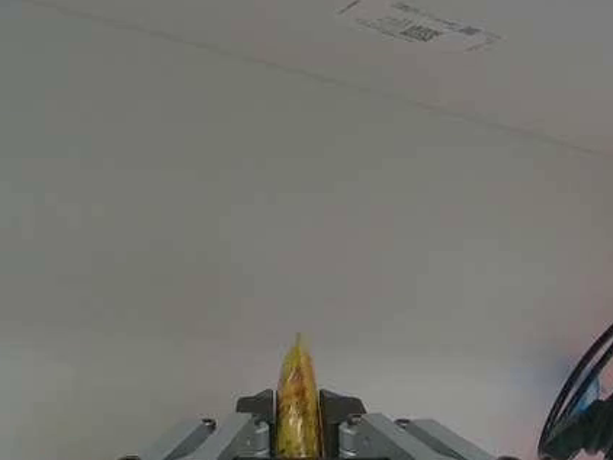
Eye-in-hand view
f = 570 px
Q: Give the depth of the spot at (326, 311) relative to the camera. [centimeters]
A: About 40.9 cm.
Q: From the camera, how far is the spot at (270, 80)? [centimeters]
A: That's 37.8 cm.
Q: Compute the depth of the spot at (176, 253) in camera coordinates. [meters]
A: Somewhere near 0.362 m.
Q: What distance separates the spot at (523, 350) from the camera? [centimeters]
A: I'd say 48.5 cm.
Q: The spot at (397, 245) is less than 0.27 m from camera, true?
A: No
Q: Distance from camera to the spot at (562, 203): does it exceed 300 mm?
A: Yes
